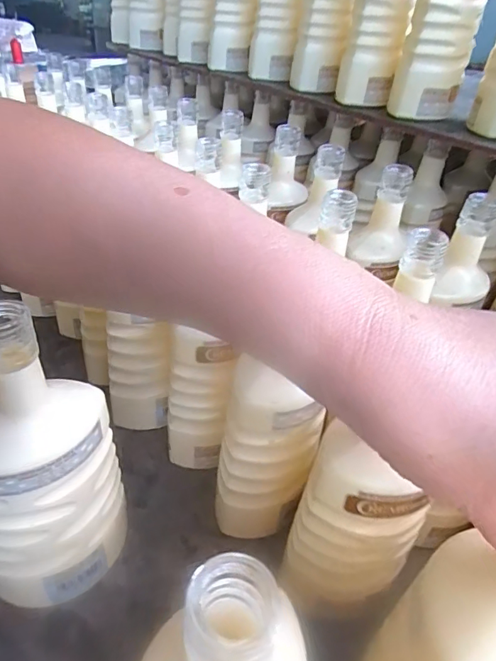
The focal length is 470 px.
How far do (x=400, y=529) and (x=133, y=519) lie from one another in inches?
9.59

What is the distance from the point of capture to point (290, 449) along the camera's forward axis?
0.37 m

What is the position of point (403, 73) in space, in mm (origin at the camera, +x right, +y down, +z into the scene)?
(194, -322, 580)

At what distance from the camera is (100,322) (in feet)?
1.66

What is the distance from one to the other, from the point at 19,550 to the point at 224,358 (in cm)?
20.0

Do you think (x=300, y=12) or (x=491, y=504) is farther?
(x=300, y=12)

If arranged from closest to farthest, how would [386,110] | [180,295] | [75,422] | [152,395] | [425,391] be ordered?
[425,391] → [180,295] → [75,422] → [152,395] → [386,110]

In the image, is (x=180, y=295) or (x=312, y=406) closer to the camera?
(x=180, y=295)

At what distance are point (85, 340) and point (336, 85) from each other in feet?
1.62

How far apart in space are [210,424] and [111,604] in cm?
16.2

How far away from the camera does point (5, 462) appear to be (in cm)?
27.5

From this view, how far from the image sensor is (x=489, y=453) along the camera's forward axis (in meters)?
0.16

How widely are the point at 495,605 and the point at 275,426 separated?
159 mm

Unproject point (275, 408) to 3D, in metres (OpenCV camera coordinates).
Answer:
(0.019, 0.054, 0.333)

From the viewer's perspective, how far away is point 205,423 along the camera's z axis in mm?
447

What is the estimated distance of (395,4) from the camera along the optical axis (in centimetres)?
55.6

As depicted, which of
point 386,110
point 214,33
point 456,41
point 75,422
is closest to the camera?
point 75,422

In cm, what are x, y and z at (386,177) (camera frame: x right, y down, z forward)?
(14.6, -16.3, 49.5)

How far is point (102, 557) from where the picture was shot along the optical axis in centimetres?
37.5

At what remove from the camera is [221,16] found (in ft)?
2.33

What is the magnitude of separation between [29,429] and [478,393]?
24.2 cm

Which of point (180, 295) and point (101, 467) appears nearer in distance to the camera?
point (180, 295)

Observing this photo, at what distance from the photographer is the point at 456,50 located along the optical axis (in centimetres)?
54.0
